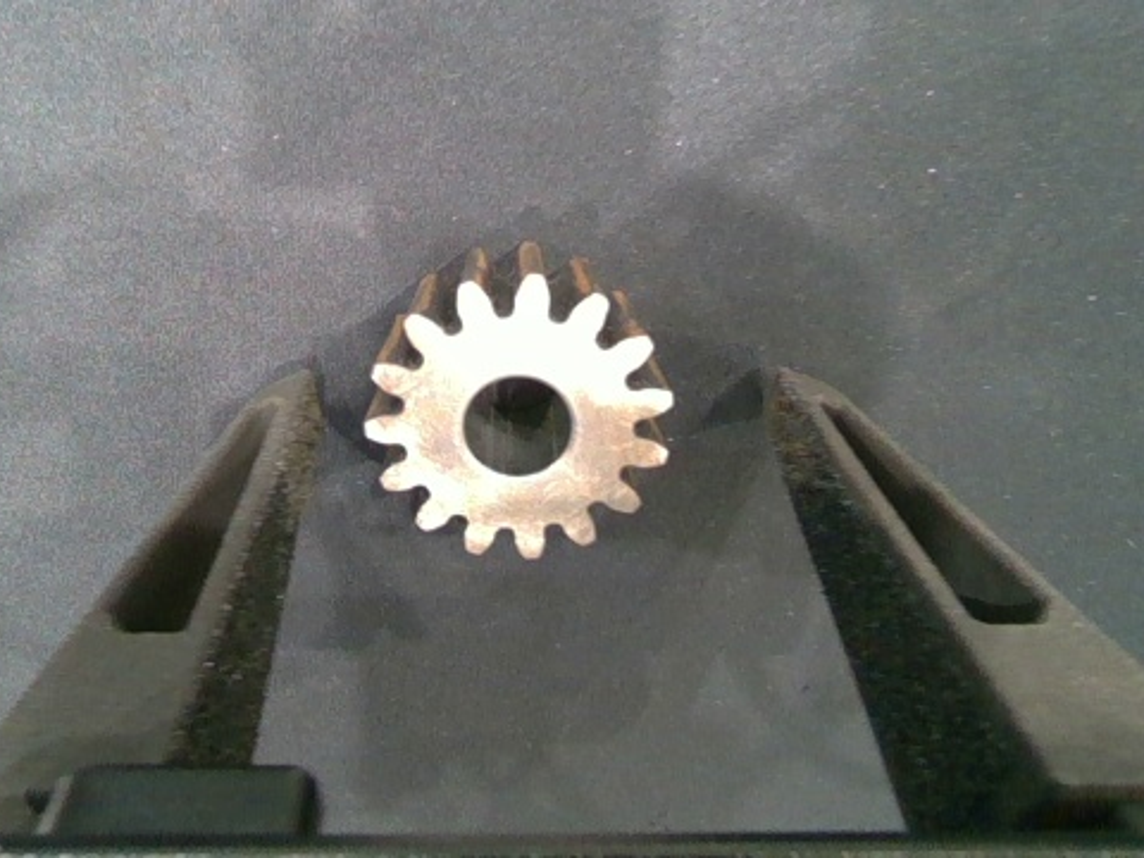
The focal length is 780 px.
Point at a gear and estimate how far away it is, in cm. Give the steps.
Position in the image: (463, 346)
Opposite edges: (391, 336), (635, 466)
Size in pixels = sqrt((635 - 391)^2 + (466 - 336)^2) = 276 px
True size ≈ 3.7 cm
Distance from the camera = focal length * true size / size in pixels = 780 * 3.7 / 276 = 10.5 cm
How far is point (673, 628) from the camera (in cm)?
14.7
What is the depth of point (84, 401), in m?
0.134
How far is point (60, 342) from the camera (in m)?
0.129
